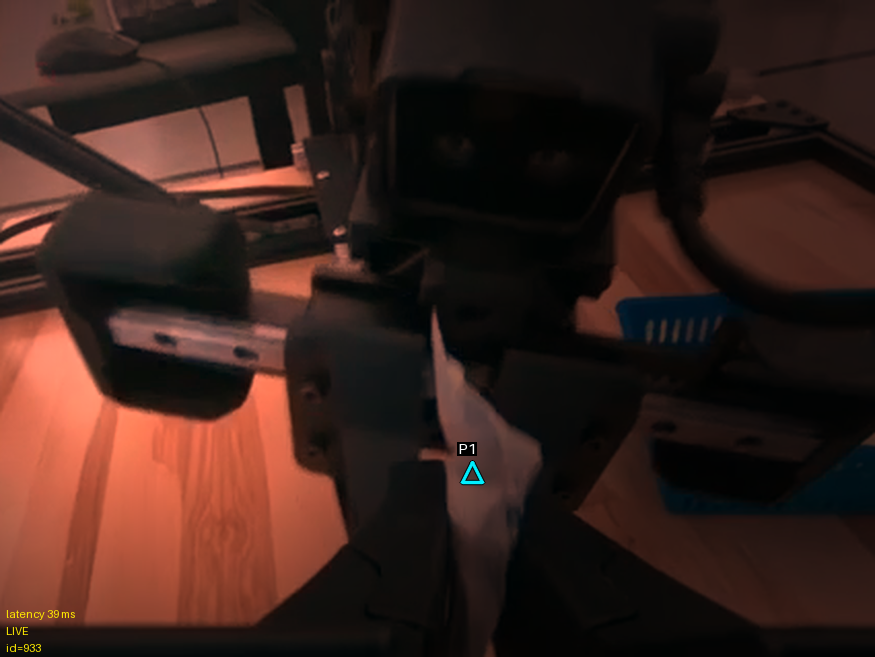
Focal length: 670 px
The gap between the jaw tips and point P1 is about 22 mm.
